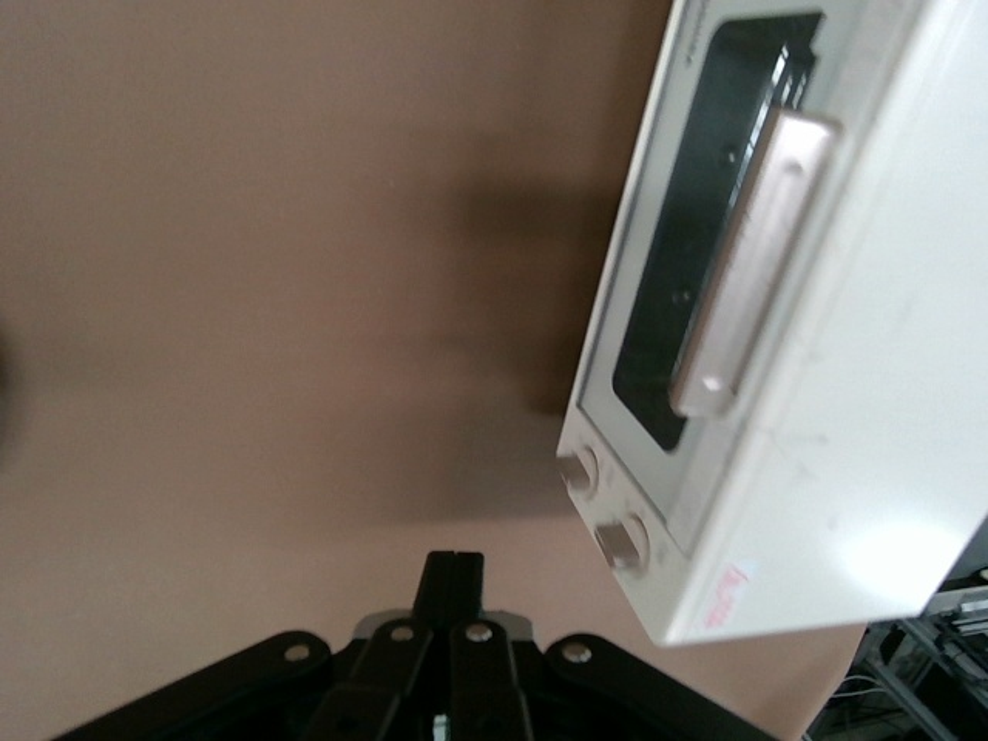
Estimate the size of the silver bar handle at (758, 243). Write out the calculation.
True size ≈ 13.2 cm
Endpoints: (696, 415), (805, 116)
Size in pixels = √((805 − 696)² + (415 − 116)²) = 318 px
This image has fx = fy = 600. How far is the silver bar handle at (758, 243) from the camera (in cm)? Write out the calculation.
Distance = focal length × true size / size in pixels = 600 × 13.2 / 318 = 24.9 cm
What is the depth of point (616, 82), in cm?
38.5
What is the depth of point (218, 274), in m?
0.37
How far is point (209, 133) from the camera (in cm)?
33.3
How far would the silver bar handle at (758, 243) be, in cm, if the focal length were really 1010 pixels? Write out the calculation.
Distance = focal length × true size / size in pixels = 1010 × 13.2 / 318 = 41.9 cm
